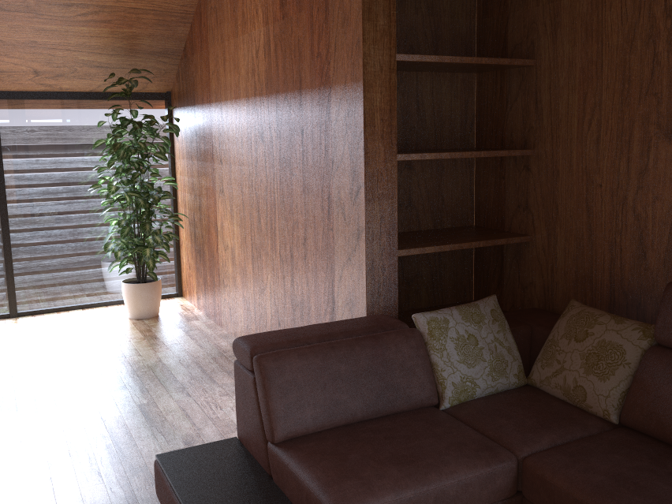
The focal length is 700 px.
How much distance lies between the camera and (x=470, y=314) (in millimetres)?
2554

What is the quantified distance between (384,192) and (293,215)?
74cm

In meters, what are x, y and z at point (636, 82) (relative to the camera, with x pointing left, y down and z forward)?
(-1.09, -0.61, 2.50)

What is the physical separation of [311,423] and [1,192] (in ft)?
11.6

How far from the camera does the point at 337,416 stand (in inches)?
88.5

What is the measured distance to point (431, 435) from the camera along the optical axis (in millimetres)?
2165

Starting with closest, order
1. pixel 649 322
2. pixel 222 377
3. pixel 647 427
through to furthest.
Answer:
pixel 647 427, pixel 649 322, pixel 222 377

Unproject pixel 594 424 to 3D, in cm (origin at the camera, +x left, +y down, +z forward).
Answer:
(-83, 56, 224)

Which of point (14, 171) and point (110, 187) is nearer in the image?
point (110, 187)

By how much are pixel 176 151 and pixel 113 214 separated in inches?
26.7

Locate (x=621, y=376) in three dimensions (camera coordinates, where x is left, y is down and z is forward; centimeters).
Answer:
(-92, 40, 224)

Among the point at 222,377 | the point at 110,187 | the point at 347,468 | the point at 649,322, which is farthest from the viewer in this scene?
the point at 110,187

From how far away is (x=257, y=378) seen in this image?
2235mm

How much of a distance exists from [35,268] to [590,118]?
3.93 meters

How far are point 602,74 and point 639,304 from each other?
882mm

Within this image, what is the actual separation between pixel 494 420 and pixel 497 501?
296 millimetres

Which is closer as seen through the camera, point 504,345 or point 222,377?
point 504,345

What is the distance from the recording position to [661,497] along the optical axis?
1770mm

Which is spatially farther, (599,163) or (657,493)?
(599,163)

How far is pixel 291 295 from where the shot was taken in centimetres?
344

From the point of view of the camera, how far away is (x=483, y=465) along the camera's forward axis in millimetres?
2011

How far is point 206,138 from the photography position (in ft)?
14.8

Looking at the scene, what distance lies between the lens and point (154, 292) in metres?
4.83
